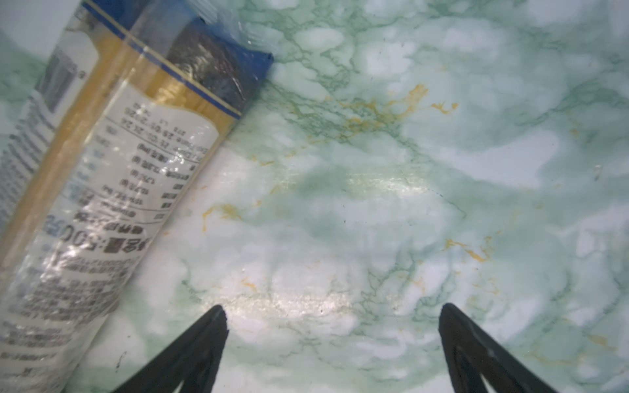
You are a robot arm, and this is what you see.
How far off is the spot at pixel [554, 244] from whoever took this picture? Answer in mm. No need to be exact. 128 millimetres.
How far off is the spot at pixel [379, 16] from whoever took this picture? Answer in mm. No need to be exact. 112 millimetres.
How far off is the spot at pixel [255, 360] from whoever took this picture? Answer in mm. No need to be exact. 134 millimetres.
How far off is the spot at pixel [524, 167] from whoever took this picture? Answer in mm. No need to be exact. 122 millimetres.
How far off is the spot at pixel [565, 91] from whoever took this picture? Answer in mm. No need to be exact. 118 millimetres.
